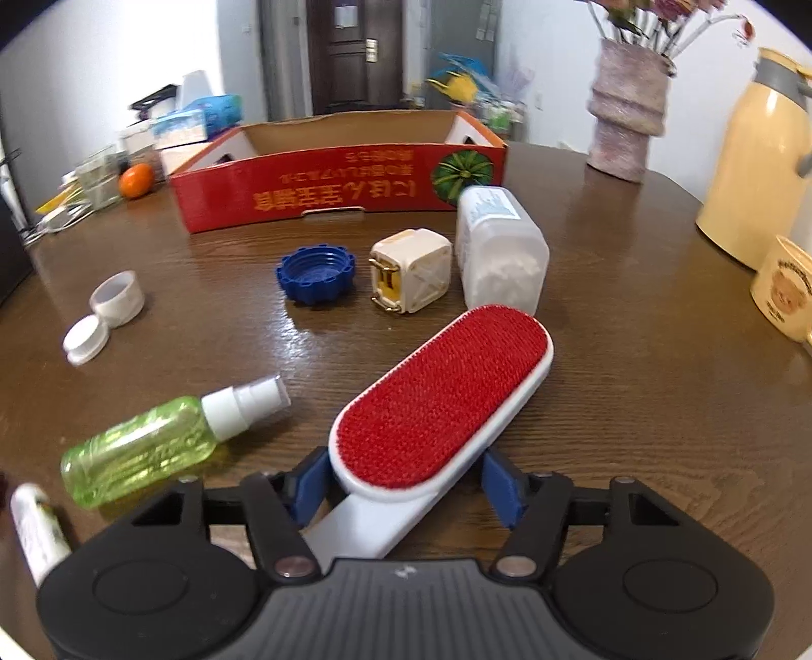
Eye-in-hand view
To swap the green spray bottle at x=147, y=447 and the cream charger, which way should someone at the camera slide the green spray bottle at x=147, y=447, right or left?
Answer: right
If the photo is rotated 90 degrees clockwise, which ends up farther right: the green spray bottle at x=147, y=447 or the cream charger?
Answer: the cream charger
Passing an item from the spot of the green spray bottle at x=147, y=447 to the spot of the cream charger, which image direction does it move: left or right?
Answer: right
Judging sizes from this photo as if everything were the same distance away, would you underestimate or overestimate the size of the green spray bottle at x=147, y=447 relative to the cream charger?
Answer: overestimate
